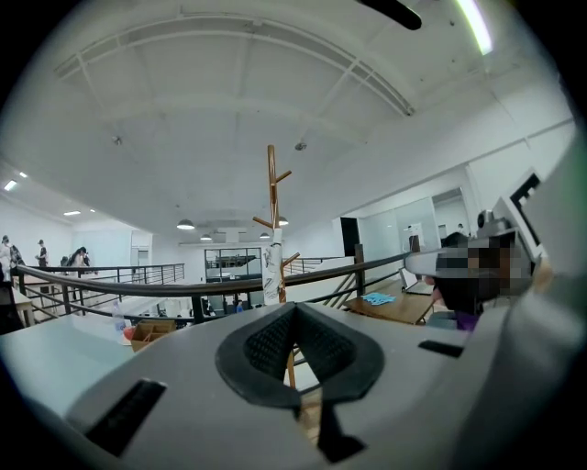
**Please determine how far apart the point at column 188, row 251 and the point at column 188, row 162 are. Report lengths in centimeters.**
519 cm.

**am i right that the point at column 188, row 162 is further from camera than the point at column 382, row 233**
No.

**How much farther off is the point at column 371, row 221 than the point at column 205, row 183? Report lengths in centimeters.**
140 cm.

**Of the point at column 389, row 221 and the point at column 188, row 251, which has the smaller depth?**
The point at column 389, row 221.

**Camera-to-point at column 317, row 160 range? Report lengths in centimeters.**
343 cm.

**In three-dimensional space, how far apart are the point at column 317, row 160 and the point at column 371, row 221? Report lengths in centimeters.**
319 cm.

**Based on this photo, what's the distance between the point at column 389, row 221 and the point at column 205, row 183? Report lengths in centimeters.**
613 cm.

